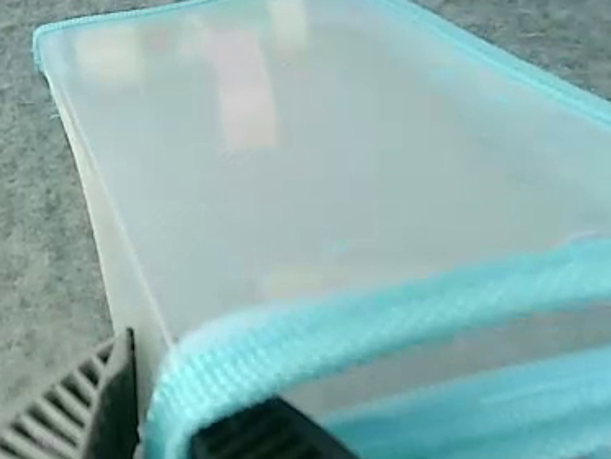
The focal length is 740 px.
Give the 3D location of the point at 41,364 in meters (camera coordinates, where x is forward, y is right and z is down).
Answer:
(0.190, -0.070, 0.036)

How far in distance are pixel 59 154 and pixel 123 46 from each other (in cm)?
4.3

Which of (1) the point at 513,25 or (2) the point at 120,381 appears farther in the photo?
(1) the point at 513,25

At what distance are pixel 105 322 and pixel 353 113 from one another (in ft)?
0.312

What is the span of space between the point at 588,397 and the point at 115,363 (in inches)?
3.35

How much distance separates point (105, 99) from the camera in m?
0.224

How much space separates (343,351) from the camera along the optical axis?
11.0 centimetres

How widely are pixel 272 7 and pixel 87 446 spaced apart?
19.4 centimetres

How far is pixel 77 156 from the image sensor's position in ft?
0.698

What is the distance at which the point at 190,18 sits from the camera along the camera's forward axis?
25.1cm

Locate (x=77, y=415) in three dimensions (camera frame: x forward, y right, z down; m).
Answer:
(0.103, -0.033, 0.027)

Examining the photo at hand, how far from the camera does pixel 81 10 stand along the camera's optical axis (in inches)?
10.41

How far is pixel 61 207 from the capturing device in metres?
0.216

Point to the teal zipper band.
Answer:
(382, 315)

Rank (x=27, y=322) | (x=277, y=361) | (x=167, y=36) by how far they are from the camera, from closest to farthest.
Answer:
(x=277, y=361), (x=27, y=322), (x=167, y=36)

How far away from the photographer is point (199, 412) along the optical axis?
0.104 metres

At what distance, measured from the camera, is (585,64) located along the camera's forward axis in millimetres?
243

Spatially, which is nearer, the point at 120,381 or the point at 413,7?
the point at 120,381
